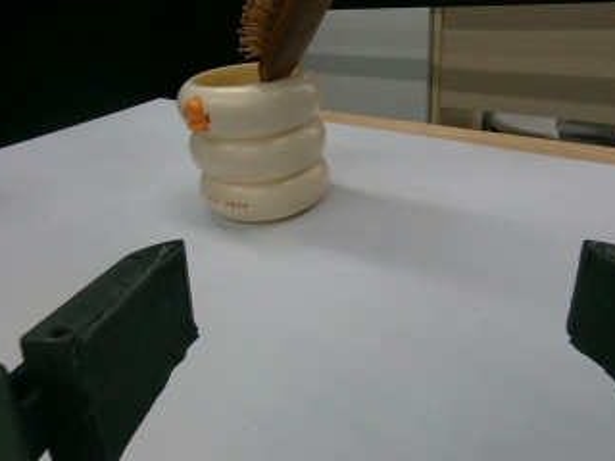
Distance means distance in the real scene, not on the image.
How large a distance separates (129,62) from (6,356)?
4.790 ft

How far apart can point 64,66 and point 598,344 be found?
1580 mm

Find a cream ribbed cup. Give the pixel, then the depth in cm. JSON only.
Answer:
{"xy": [256, 145], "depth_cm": 28.2}

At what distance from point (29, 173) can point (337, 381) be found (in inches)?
16.86

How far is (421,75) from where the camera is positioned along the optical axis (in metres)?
1.42

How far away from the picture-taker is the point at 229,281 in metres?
0.26

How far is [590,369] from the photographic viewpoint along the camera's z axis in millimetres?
174

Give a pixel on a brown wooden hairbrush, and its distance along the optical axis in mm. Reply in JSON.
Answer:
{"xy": [281, 25], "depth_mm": 245}

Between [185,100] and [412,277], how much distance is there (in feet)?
0.60

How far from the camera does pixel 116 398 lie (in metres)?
0.07

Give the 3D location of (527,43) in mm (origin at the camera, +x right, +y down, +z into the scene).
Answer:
(659, -562, 1192)

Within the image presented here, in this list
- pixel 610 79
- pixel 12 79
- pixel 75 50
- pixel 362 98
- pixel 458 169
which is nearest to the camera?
pixel 458 169

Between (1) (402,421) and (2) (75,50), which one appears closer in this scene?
(1) (402,421)

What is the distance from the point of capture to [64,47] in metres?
1.32

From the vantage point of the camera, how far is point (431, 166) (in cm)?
36.8

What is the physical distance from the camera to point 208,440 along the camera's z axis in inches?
6.79

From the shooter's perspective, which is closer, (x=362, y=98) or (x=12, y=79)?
(x=12, y=79)

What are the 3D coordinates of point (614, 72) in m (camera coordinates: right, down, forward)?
(0.859, -0.445, 1.094)

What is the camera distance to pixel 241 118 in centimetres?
26.8
